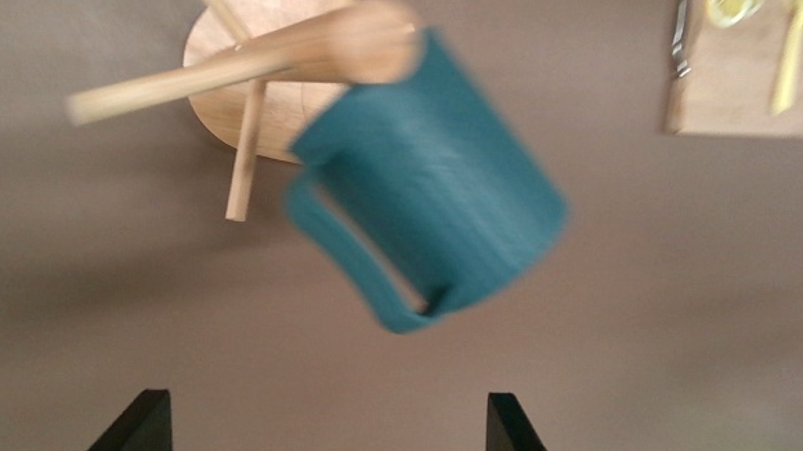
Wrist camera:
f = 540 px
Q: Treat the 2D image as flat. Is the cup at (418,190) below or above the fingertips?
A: above
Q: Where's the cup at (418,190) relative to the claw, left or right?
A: right
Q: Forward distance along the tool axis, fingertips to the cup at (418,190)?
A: 3.4 centimetres
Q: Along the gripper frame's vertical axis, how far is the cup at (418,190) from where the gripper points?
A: 6.3 centimetres up
